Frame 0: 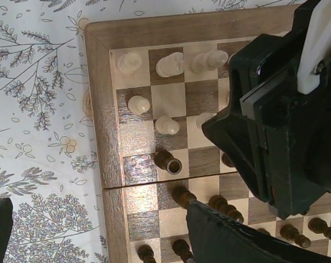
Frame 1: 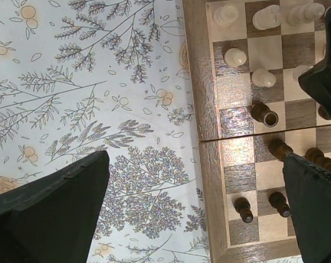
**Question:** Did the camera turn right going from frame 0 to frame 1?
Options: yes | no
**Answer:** no

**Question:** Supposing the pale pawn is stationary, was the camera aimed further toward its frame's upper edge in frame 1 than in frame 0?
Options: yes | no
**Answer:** no

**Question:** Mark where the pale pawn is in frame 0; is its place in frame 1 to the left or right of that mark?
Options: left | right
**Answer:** right

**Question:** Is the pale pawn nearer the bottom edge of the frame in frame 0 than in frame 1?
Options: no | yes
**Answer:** yes

